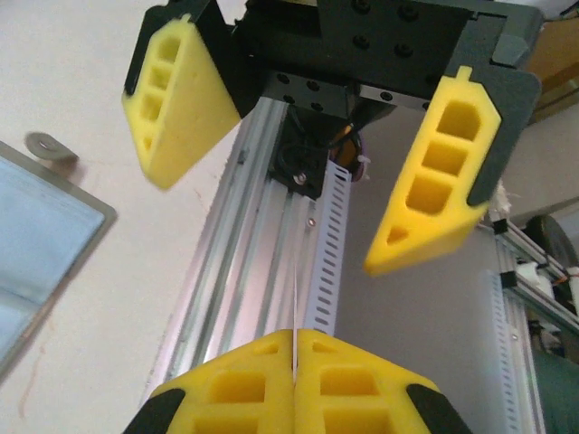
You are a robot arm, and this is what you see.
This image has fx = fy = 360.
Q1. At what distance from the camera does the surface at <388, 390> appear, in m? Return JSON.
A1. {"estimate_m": 0.062}

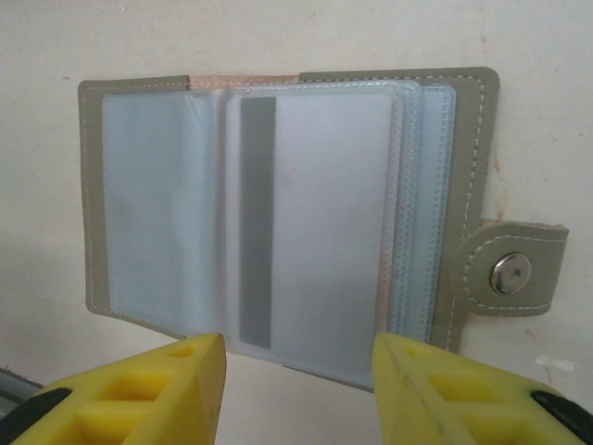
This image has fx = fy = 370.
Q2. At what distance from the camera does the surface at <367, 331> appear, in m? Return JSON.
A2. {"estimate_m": 0.118}

